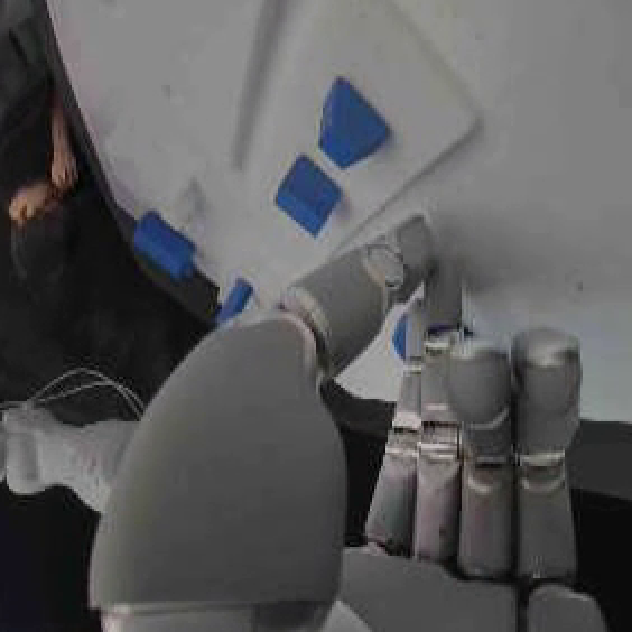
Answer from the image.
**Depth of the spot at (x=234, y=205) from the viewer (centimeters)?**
Roughly 19.2 cm

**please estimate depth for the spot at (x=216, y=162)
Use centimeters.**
Roughly 16.6 cm

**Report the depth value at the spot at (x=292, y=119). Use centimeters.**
Roughly 11.0 cm

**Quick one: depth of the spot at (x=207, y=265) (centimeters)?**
Roughly 31.2 cm

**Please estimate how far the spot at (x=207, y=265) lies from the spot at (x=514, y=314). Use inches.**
Roughly 11.1 in

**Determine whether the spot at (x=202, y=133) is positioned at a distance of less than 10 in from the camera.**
Yes

